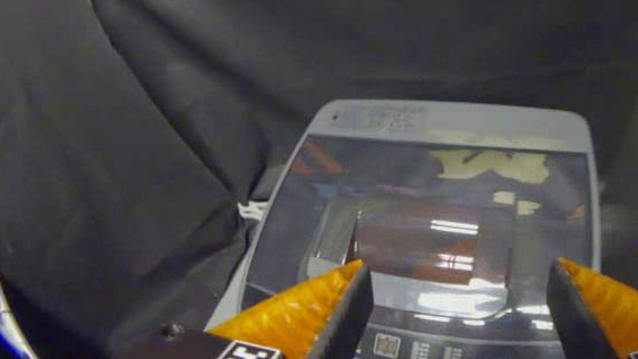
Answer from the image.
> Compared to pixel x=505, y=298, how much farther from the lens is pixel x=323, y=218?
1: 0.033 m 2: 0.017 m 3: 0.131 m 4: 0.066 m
3: 0.131 m
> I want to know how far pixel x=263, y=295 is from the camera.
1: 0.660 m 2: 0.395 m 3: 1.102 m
2: 0.395 m
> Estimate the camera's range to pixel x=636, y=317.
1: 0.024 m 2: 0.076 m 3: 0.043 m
2: 0.076 m
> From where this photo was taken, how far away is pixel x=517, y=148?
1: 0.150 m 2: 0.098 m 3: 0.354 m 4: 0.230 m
3: 0.354 m
